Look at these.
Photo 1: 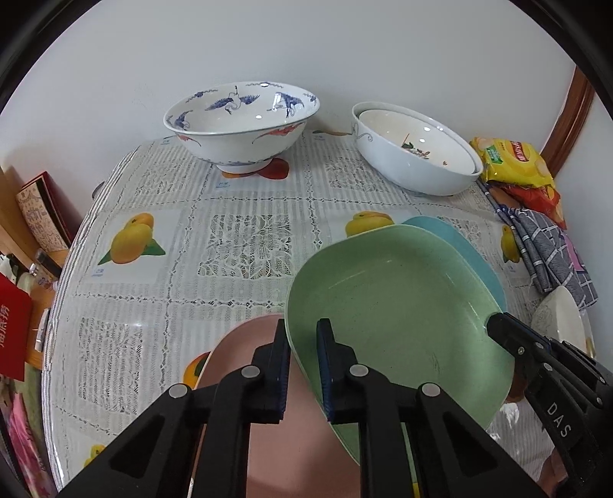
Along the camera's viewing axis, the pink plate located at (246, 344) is 141 millimeters out.
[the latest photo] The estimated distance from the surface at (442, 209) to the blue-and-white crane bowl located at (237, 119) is 305 millimeters.
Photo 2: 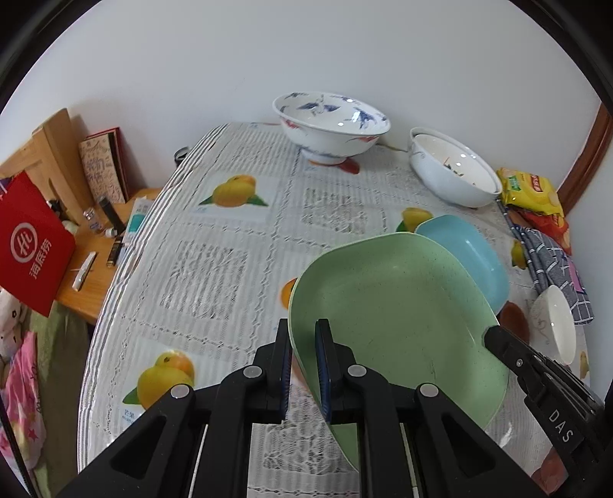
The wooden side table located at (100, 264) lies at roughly 384 millimeters from the camera.
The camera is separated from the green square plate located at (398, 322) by 145 millimeters.
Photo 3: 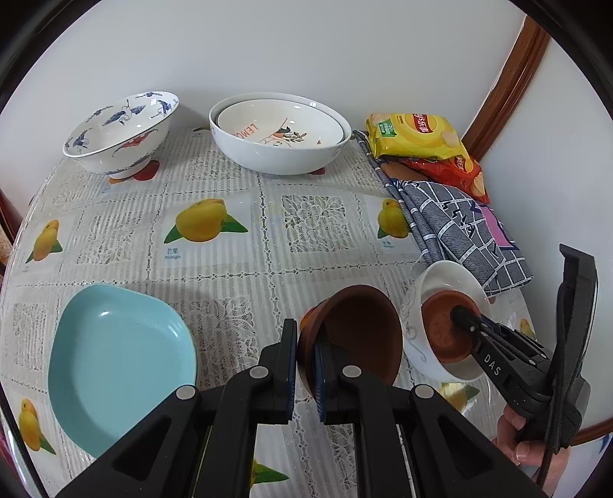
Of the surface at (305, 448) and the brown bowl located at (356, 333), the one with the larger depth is the surface at (305, 448).
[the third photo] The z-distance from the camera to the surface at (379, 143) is 336 millimeters.
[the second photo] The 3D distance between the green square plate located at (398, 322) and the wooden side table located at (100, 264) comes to 573 millimeters.
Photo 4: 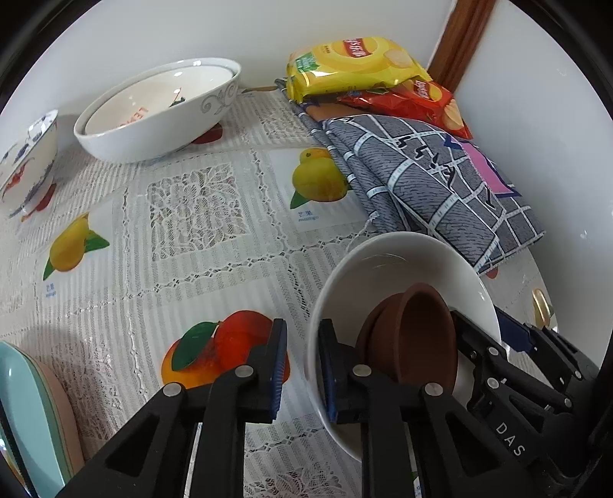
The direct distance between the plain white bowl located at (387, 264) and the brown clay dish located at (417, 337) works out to 47 millimeters.
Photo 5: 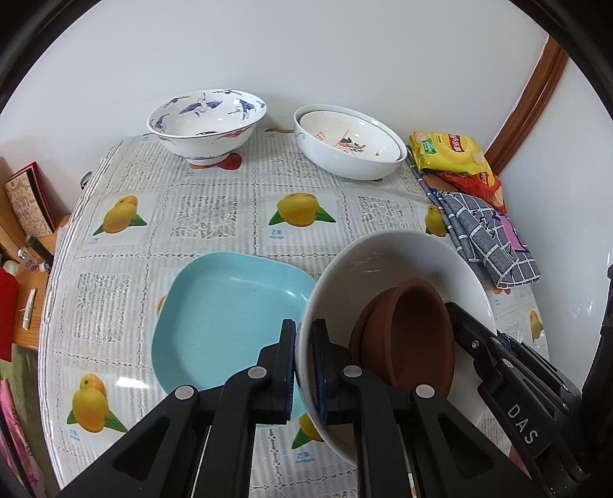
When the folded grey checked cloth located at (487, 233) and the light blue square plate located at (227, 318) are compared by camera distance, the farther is the folded grey checked cloth.
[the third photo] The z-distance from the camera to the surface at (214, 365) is 172 millimeters.
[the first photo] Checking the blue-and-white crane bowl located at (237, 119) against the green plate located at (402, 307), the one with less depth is the green plate.
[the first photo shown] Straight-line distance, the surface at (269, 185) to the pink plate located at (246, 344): 178 millimeters.
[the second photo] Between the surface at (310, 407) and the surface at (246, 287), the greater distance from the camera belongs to the surface at (246, 287).
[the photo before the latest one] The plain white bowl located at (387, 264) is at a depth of 125 millimeters.
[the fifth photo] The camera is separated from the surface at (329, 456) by 166 millimeters.
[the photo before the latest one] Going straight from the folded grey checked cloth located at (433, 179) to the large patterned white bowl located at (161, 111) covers 208 millimeters.
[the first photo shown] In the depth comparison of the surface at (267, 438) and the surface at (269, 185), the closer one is the surface at (267, 438).
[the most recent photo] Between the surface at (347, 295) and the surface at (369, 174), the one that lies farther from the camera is the surface at (369, 174).
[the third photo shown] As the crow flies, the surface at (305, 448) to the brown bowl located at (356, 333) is 117 millimeters.
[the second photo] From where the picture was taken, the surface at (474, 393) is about 113 millimeters away.
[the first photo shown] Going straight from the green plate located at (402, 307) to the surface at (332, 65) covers 346 millimeters.
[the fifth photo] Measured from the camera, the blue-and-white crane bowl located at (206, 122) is 332 millimeters away.
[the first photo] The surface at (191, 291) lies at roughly 177 millimeters from the camera.
